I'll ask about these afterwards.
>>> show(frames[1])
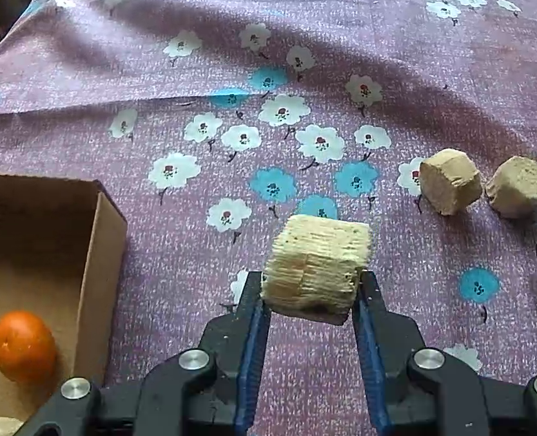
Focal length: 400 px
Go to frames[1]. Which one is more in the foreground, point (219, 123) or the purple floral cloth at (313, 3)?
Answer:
Point (219, 123)
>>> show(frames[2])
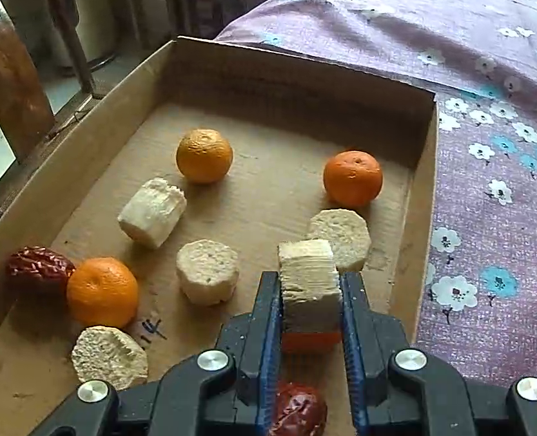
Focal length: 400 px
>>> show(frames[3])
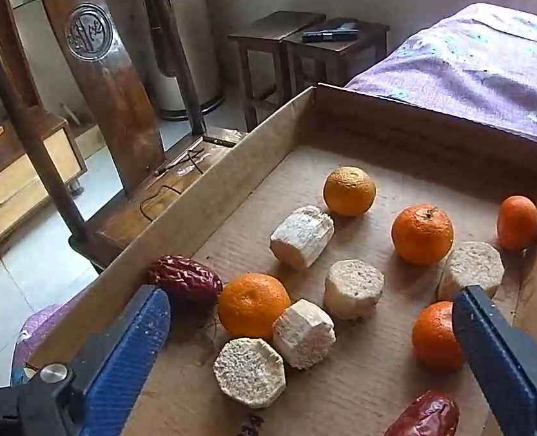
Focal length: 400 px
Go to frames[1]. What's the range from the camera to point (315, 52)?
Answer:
~210 millimeters
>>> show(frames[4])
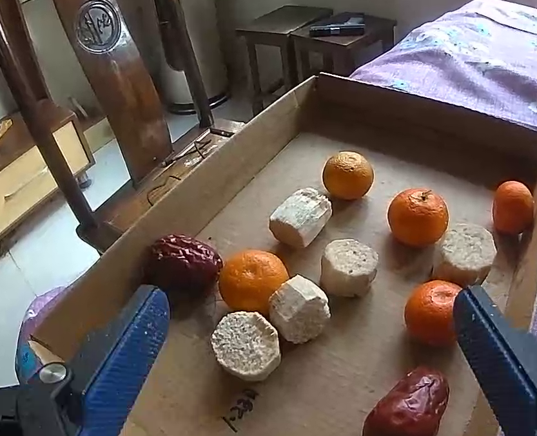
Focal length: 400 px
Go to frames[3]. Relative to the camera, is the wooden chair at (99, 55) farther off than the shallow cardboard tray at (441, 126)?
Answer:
Yes
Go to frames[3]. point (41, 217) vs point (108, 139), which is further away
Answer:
Point (41, 217)
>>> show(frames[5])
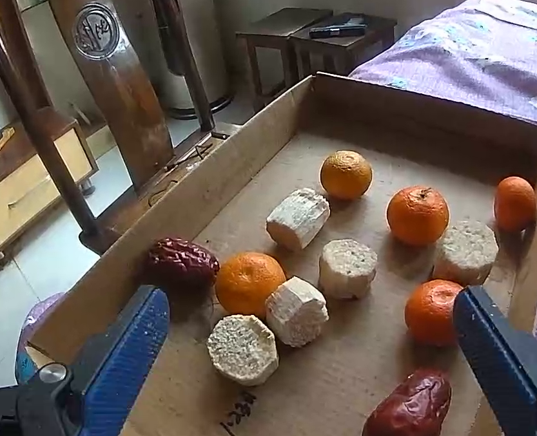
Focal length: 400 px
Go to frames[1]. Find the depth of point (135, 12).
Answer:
~258 millimeters
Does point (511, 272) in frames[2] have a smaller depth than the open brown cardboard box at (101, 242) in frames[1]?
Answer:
No
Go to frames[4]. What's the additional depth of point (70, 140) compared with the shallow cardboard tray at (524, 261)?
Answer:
~1267 millimeters
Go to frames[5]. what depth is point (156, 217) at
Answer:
~230 millimeters
